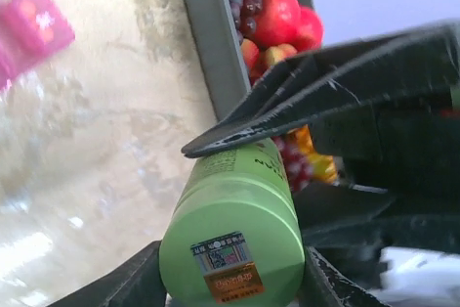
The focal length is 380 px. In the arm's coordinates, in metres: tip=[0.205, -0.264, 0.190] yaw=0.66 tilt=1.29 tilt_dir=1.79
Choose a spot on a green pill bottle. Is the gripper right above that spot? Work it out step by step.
Green pill bottle: pixel (232, 260)
Going straight down, the gripper lands at: (8, 254)
Offset right in the image ≈ -0.017 m, ignoring height (the point only appears right of the landing spot because of the viewpoint)
Offset up in the image ≈ -0.004 m
Image right, in the arm's axes = (cos(yaw), sin(yaw)) = (cos(0.66), sin(0.66)) = (0.790, 0.613)
Image up, in the arm's axes = (-sin(yaw), cos(yaw)) = (-0.613, 0.790)
Move = offset right × image right + offset up × image up = -0.017 × (0.790, 0.613) + (-0.004) × (-0.613, 0.790) = (-0.011, -0.014) m
Goal = tip + move = (0.205, -0.264) + (-0.011, -0.014) = (0.194, -0.278) m
Length of the move = √((-0.011)² + (-0.014)²) = 0.018 m
Lined up (within 0.02 m)? 0.018 < 0.02, so yes
